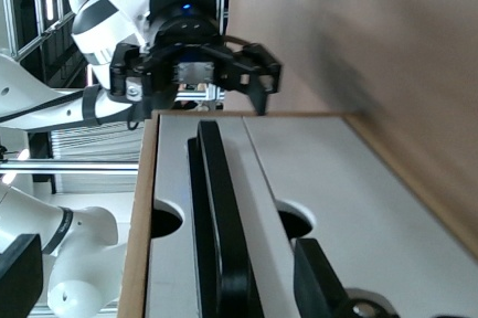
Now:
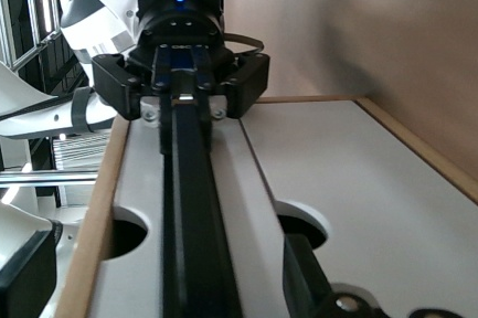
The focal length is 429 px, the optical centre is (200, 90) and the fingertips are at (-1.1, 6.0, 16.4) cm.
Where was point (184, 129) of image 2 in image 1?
[209, 138]
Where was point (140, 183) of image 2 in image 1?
[172, 180]
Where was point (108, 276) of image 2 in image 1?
[157, 248]
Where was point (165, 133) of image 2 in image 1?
[191, 140]
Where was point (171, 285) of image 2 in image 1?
[211, 255]
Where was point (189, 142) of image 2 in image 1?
[214, 149]
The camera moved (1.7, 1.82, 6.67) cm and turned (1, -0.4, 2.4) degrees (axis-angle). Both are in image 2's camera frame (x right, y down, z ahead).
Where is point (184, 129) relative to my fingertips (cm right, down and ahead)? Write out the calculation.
Match in image 1: (209, 138)
Lens distortion: small
Without the rotation = (209, 138) rotated by (-1, 0.4, -2.4) degrees = (214, 145)
Shift in x = 214 - 184 = 30 px
Pixels from centre = 214 - 200 = 14 px
Depth = (focal length × move right - pixels from centre × move ahead) / shift = (429 × 1.7 - 14 × 6.67) / 30 = (729.3 - 93.38) / 30 = 635.92 / 30 = 21.2 cm
Right of the camera = (x - centre x) × depth / focal length = (184 - 200) × 21.2 / 429 = -0.8 cm
Down from the camera = (y - centre y) × depth / focal length = (129 - 90) × 21.2 / 429 = 1.9 cm
Offset = (right, down, depth) - fingertips = (-0.8, 1.9, 21.2) - (-1.1, 6.0, 16.4) = (0.3, -4.1, 4.8) cm
Between the fingers? no
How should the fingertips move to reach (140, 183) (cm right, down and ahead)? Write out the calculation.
Match in image 1: (172, 180)
Lens distortion: small
Without the rotation = (172, 180) rotated by (-1, 0.4, -2.4) degrees = (179, 189)
Shift in x = 179 - 140 = 39 px
Pixels from centre = 179 - 200 = -21 px
Depth = (focal length × move right - pixels from centre × move ahead) / shift = (429 × 1.7 - (-21) × 6.67) / 39 = (729.3 - (-140.07)) / 39 = 869.37 / 39 = 22.3 cm
Right of the camera = (x - centre x) × depth / focal length = (140 - 200) × 22.3 / 429 = -3.1 cm
Down from the camera = (y - centre y) × depth / focal length = (183 - 90) × 22.3 / 429 = 4.8 cm
Offset = (right, down, depth) - fingertips = (-3.1, 4.8, 22.3) - (-1.1, 6.0, 16.4) = (-2.0, -1.2, 5.9) cm
Between the fingers? no
